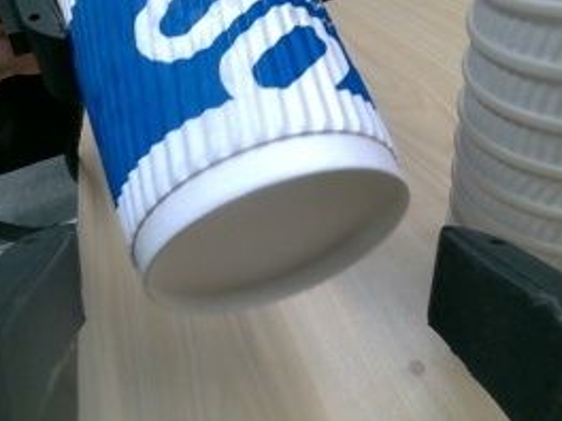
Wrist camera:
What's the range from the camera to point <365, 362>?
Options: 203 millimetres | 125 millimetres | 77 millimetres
203 millimetres
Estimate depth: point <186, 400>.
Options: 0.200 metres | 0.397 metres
0.200 metres
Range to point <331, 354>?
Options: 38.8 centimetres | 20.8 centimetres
20.8 centimetres
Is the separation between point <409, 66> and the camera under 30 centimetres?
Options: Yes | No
No
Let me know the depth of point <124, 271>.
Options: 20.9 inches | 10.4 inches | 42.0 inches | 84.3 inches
10.4 inches
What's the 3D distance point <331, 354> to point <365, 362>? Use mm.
15 millimetres
